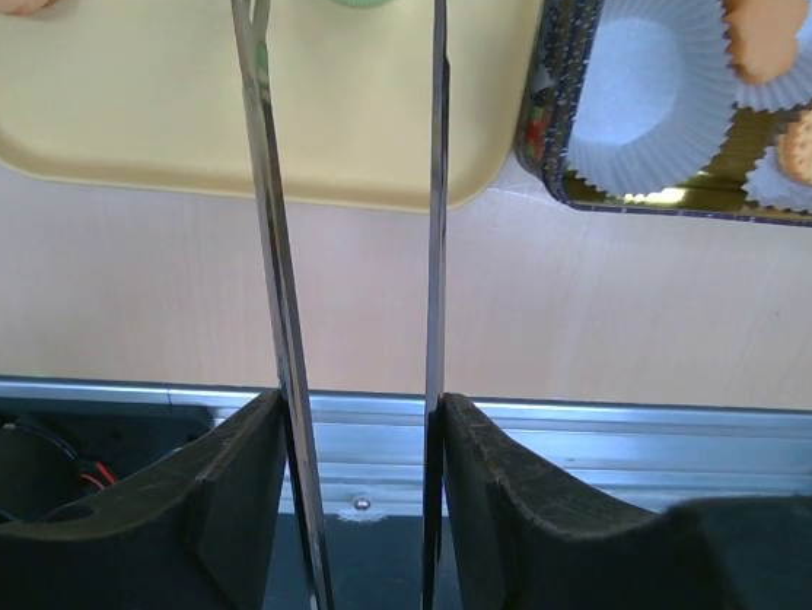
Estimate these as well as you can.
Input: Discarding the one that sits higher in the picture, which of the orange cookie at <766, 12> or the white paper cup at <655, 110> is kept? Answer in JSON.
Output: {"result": "the white paper cup"}
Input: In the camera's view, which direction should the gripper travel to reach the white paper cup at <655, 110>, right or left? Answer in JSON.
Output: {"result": "right"}
